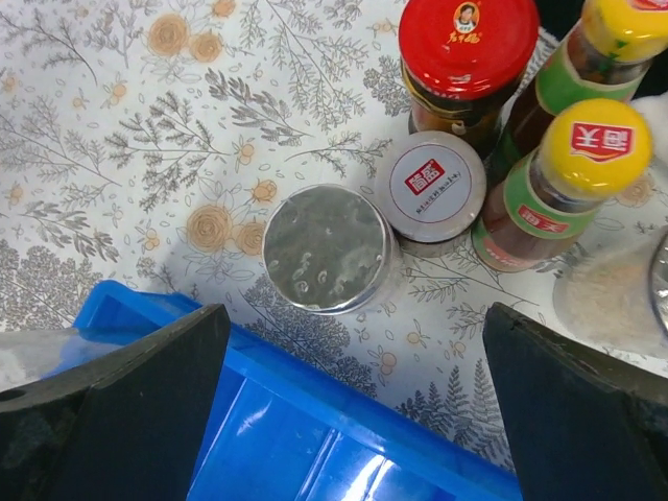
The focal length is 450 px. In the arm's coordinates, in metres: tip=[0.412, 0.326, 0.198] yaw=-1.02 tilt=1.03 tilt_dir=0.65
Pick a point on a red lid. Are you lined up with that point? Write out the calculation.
Red lid: pixel (467, 39)
Where the gripper would land if lowered vertically: (397, 317)
Gap right in the picture ≈ 0.045 m
Gap up in the picture ≈ 0.129 m
Picture right, in the arm's axes = (cos(yaw), sin(yaw)) = (cos(-1.02), sin(-1.02)) = (0.523, -0.852)
Picture up, in the arm's axes = (-sin(yaw), cos(yaw)) = (0.852, 0.523)
Move = gap right * picture right + gap up * picture up = 0.045 * (0.523, -0.852) + 0.129 * (0.852, 0.523) = (0.133, 0.029) m
New position = tip + move = (0.412, 0.326) + (0.133, 0.029) = (0.545, 0.355) m
Length of the move = sqrt(0.133^2 + 0.029^2) = 0.136 m
Lined up (within 0.02 m)? 0.136 >= 0.02, so no
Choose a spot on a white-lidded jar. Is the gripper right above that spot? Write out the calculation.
White-lidded jar: pixel (430, 177)
Where the gripper would land if lowered vertically: (397, 317)
Gap right in the picture ≈ 0.026 m
Gap up in the picture ≈ 0.075 m
Picture right, in the arm's axes = (cos(yaw), sin(yaw)) = (cos(-1.02), sin(-1.02)) = (0.523, -0.852)
Picture up, in the arm's axes = (-sin(yaw), cos(yaw)) = (0.852, 0.523)
Move = gap right * picture right + gap up * picture up = 0.026 * (0.523, -0.852) + 0.075 * (0.852, 0.523) = (0.077, 0.017) m
New position = tip + move = (0.412, 0.326) + (0.077, 0.017) = (0.489, 0.343) m
Length of the move = sqrt(0.077^2 + 0.017^2) = 0.079 m
Lined up (within 0.02 m)? 0.079 >= 0.02, so no
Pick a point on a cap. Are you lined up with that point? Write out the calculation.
Cap: pixel (596, 150)
Where the gripper would land if lowered vertically: (397, 317)
Gap right in the picture ≈ 0.079 m
Gap up in the picture ≈ 0.050 m
Picture right, in the arm's axes = (cos(yaw), sin(yaw)) = (cos(-1.02), sin(-1.02)) = (0.523, -0.852)
Picture up, in the arm's axes = (-sin(yaw), cos(yaw)) = (0.852, 0.523)
Move = gap right * picture right + gap up * picture up = 0.079 * (0.523, -0.852) + 0.050 * (0.852, 0.523) = (0.084, -0.041) m
New position = tip + move = (0.412, 0.326) + (0.084, -0.041) = (0.496, 0.285) m
Length of the move = sqrt(0.084^2 + (-0.041)^2) = 0.093 m
Lined up (within 0.02 m)? 0.093 >= 0.02, so no
